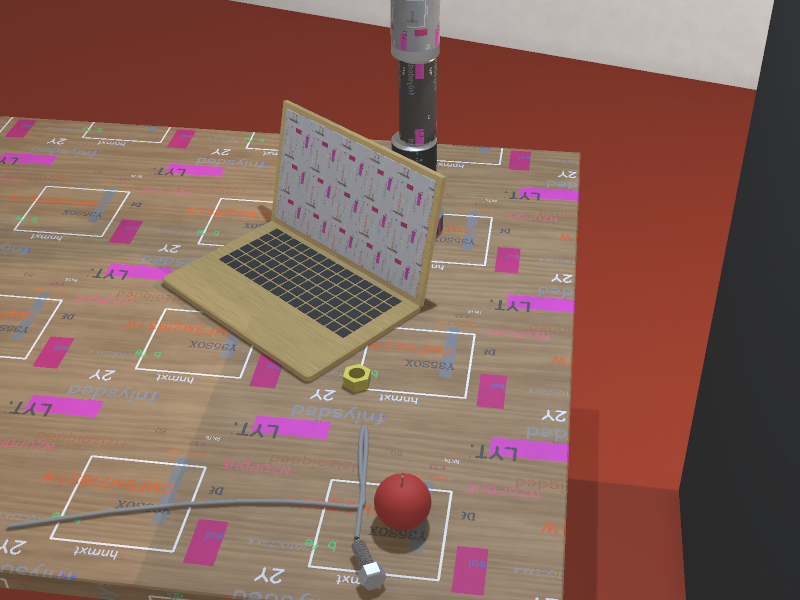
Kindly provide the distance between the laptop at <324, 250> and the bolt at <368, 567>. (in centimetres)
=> 61 cm
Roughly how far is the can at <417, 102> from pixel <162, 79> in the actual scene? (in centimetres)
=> 252 cm
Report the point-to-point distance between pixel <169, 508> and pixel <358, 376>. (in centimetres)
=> 31 cm
